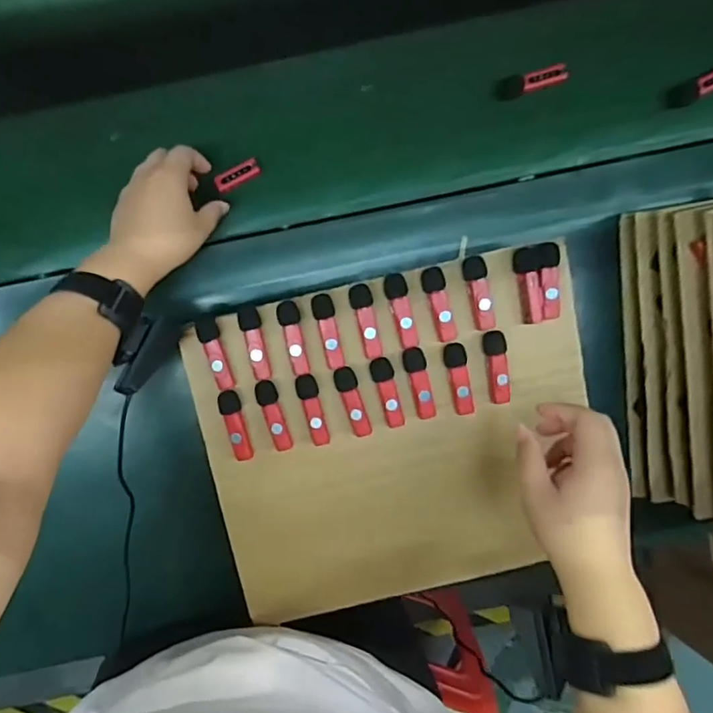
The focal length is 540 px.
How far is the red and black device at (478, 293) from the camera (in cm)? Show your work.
Opposite edges: (471, 256), (486, 331)
Physical size ~ 6.6 cm
Apparent size = sqrt((486 - 471)**2 + (331 - 256)**2) = 76 px
Distance = focal length * physical size / apparent size = 540 * 6.6 / 76 = 46.9 cm
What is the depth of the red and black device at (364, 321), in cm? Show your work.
Opposite edges: (357, 284), (376, 358)
Physical size ~ 6.7 cm
Apparent size = sqrt((376 - 357)**2 + (358 - 284)**2) = 76 px
Distance = focal length * physical size / apparent size = 540 * 6.7 / 76 = 47.6 cm
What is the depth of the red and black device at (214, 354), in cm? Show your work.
Opposite edges: (203, 318), (227, 390)
Physical size ~ 6.6 cm
Apparent size = sqrt((227 - 203)**2 + (390 - 318)**2) = 76 px
Distance = focal length * physical size / apparent size = 540 * 6.6 / 76 = 46.9 cm
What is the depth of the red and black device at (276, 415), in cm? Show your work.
Opposite edges: (261, 380), (285, 450)
Physical size ~ 6.6 cm
Apparent size = sqrt((285 - 261)**2 + (450 - 380)**2) = 74 px
Distance = focal length * physical size / apparent size = 540 * 6.6 / 74 = 48.2 cm
